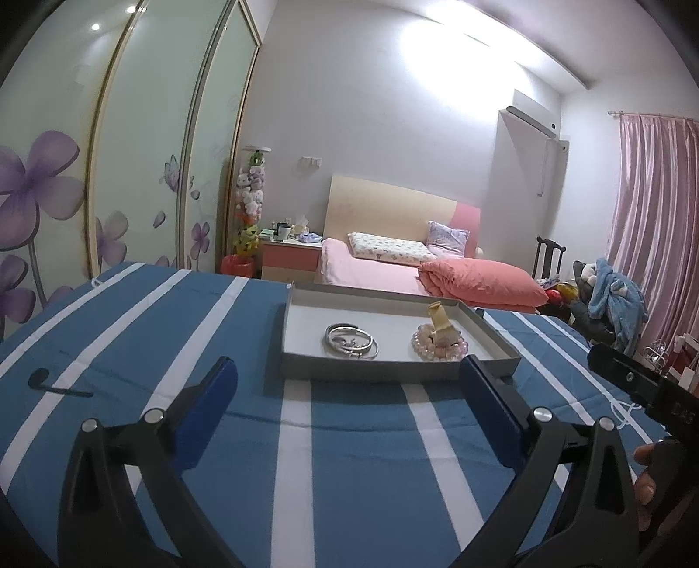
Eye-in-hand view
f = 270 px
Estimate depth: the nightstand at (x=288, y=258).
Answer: ~2.06 metres.
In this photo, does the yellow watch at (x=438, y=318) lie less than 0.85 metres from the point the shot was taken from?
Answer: Yes.
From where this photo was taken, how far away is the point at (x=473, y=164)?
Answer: ~2.27 metres.
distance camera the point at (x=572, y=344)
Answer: ~0.47 metres.
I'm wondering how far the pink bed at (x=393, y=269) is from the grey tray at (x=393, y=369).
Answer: ~1.59 metres.
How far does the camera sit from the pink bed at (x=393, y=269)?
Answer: ~1.84 metres.
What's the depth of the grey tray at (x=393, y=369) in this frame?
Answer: ~0.28 metres.
